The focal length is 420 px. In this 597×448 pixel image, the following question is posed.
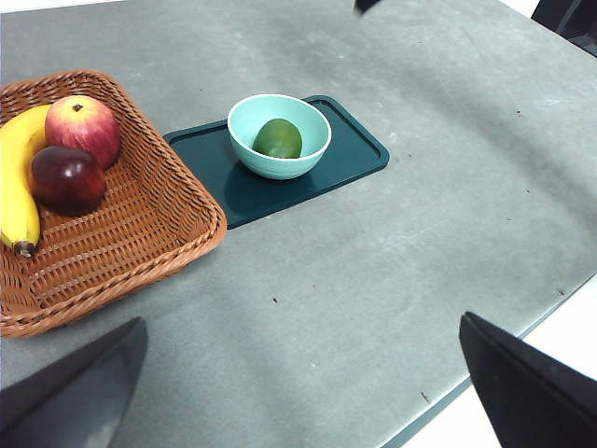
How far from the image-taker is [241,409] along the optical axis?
34.2cm

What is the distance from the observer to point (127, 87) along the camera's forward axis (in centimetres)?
58.0

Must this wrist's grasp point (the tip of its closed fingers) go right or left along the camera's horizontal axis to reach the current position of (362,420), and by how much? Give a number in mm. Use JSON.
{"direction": "right", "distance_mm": 46}

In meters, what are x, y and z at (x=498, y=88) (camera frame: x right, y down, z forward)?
(0.339, -0.239, 0.748)

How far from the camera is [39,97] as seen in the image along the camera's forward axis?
465 mm

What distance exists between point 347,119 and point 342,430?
1.367 ft

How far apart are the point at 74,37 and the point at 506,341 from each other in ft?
2.40

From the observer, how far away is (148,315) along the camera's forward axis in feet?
1.24

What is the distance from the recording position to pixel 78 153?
391 mm

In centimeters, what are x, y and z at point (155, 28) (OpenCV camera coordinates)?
(-24.2, -31.6, 68.8)

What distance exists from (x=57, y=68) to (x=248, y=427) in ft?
1.75

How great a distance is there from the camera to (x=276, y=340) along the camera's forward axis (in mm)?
384

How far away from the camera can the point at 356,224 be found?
49.0 cm

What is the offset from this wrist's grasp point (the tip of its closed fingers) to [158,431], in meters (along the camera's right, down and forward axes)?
(-0.112, 0.127, 0.199)

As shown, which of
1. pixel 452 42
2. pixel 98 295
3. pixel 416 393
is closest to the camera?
pixel 98 295

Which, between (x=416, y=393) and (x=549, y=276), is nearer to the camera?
(x=416, y=393)

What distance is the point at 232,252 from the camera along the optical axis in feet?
1.43

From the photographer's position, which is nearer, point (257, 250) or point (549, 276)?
point (257, 250)

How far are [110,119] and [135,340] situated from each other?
38.0 cm

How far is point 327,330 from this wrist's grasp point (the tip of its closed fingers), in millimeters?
284

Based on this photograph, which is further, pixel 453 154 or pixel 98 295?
pixel 453 154

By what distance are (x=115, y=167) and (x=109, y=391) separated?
0.41 m

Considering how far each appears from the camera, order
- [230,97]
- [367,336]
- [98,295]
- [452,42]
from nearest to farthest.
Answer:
[98,295]
[367,336]
[230,97]
[452,42]

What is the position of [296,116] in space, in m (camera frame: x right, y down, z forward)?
(-0.012, -0.136, 0.533)

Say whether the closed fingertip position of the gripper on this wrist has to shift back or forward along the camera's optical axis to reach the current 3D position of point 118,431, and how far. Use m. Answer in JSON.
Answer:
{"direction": "forward", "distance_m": 0.195}

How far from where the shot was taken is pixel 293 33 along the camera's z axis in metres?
0.76

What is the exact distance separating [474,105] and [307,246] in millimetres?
425
